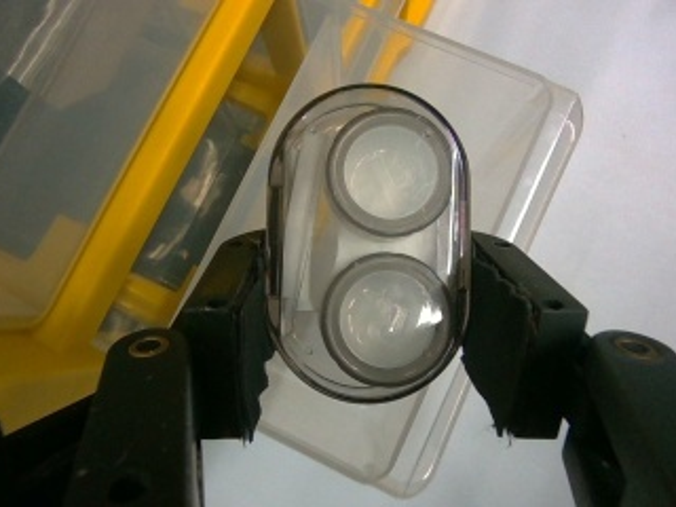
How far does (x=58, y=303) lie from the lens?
0.348ft

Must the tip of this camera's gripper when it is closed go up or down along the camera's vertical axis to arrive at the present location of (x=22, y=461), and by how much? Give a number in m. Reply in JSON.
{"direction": "down", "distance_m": 0.020}

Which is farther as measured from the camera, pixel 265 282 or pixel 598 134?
pixel 598 134

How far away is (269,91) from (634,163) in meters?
0.262

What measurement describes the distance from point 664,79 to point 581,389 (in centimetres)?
35.6

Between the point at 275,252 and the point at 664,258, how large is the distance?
12.53 inches

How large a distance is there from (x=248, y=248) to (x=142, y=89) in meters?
0.054

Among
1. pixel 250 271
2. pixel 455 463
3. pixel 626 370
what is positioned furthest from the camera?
pixel 455 463

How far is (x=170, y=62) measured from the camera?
115 mm

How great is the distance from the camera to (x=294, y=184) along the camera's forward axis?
0.308 feet

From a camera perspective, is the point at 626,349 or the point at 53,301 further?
the point at 53,301

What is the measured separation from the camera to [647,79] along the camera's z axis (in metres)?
0.334

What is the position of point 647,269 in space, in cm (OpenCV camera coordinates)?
(20.7, 1.1, 31.3)

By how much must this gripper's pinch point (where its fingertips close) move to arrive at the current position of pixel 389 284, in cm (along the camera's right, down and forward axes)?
(0.5, -0.2, -2.2)

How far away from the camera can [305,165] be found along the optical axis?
9.4cm

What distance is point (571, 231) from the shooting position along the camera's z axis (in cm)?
31.9

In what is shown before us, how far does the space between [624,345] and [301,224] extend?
0.059 metres

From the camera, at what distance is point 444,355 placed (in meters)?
0.092

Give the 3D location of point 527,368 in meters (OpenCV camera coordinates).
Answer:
(0.031, 0.019, 0.076)

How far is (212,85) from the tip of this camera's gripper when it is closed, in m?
0.063

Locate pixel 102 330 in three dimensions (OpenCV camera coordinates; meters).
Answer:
(-0.055, 0.018, 0.104)

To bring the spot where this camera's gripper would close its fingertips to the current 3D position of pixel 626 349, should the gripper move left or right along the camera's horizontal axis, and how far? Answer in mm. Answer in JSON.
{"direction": "right", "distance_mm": 38}

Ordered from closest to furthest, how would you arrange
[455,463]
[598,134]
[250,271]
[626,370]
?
1. [626,370]
2. [250,271]
3. [455,463]
4. [598,134]

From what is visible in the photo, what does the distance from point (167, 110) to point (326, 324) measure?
6.8cm

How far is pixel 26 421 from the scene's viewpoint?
87 millimetres

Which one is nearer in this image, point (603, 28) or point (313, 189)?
point (313, 189)

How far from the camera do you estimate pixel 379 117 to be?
9.3cm
